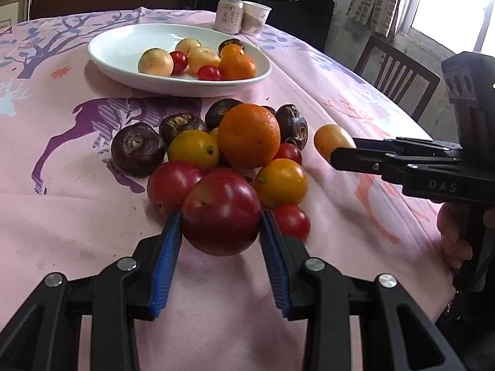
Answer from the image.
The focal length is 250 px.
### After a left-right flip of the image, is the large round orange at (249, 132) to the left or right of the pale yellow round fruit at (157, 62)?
Left

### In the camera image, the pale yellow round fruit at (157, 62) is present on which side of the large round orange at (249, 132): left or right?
Left

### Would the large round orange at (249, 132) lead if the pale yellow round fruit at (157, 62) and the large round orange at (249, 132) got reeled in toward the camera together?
Yes

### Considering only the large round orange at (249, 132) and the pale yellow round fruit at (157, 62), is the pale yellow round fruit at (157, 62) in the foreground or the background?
The background

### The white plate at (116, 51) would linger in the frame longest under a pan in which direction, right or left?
Left

